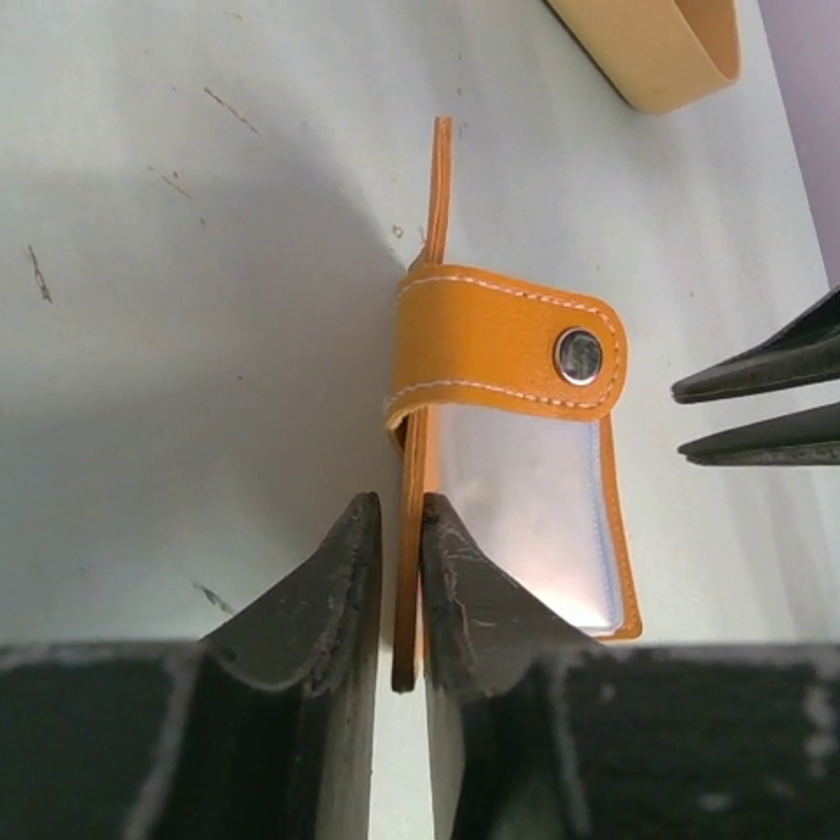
fingertips—the snap button at pixel (578, 357) distance?
Something like 4.8 cm.
sideways offset the tray at pixel (653, 44) vs gripper
10.5 cm right, approximately.
Determine how far the end effector tips are from the card holder at pixel (485, 350).
My estimate: 4.5 cm.
From the tips of the fingers, how far forward along the approach axis is the tray at pixel (653, 44)?
Estimated 23.9 cm.
